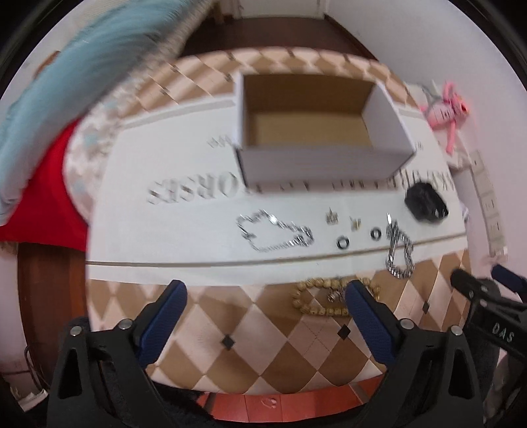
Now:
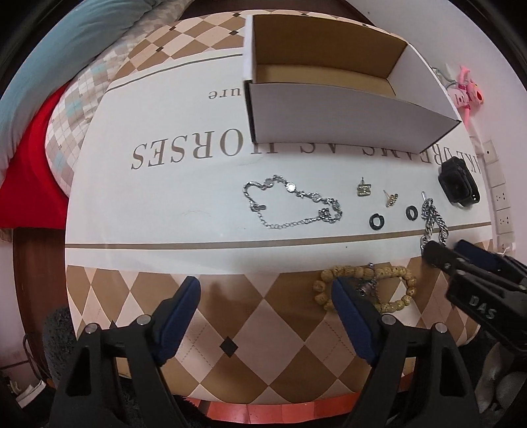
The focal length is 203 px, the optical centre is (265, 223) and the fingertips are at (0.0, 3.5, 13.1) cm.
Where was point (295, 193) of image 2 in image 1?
[276, 224]
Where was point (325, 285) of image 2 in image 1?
[300, 293]
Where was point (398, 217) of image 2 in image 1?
[363, 238]
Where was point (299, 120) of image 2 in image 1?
[277, 169]
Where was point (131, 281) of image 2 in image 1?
[149, 293]
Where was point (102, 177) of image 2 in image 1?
[123, 208]
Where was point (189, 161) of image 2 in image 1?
[195, 199]
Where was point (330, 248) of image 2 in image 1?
[304, 265]
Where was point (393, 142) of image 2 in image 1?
[359, 177]
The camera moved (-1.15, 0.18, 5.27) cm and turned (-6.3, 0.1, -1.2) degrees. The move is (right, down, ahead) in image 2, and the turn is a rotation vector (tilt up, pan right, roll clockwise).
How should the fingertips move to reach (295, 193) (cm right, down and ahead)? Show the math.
Same point in image 1: (276, 224)
Lens distortion: small
With the camera's turn undone = (276, 224) rotated by (6.3, -0.1, 1.2) degrees = (276, 202)
Disparity in x = 276 - 295 = -19 px
Pixels from centre = 276 - 265 = 11 px
Depth = (focal length * move right - pixels from centre * move ahead) / disparity = (203 * (-1.15) - 11 * 5.27) / (-19) = (-233.45 - 57.97) / (-19) = -291.42 / (-19) = 15.3 cm
Right of the camera = (x - centre x) * depth / focal length = (295 - 265) * 15.3 / 203 = 2.3 cm
Down from the camera = (y - centre y) * depth / focal length = (193 - 223) * 15.3 / 203 = -2.3 cm
From the fingertips = (right, down, depth) - fingertips = (2.3, -2.3, 15.3) - (0.0, 3.5, 13.1) = (2.3, -5.8, 2.2) cm
If I closed now, would that point be between the fingertips? no
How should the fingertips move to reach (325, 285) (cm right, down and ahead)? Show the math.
Same point in image 1: (300, 293)
Lens distortion: small
With the camera's turn undone = (300, 293) rotated by (6.3, -0.1, 1.2) degrees = (297, 270)
Disparity in x = 297 - 325 = -28 px
Pixels from centre = 297 - 265 = 32 px
Depth = (focal length * move right - pixels from centre * move ahead) / disparity = (203 * (-1.15) - 32 * 5.27) / (-28) = (-233.45 - 168.64) / (-28) = -402.09 / (-28) = 14.4 cm
Right of the camera ~ 4.6 cm
Down from the camera ~ 4.7 cm
From the fingertips = (right, down, depth) - fingertips = (4.6, 4.7, 14.4) - (0.0, 3.5, 13.1) = (4.6, 1.2, 1.3) cm
If I closed now, would that point be between the fingertips? maybe
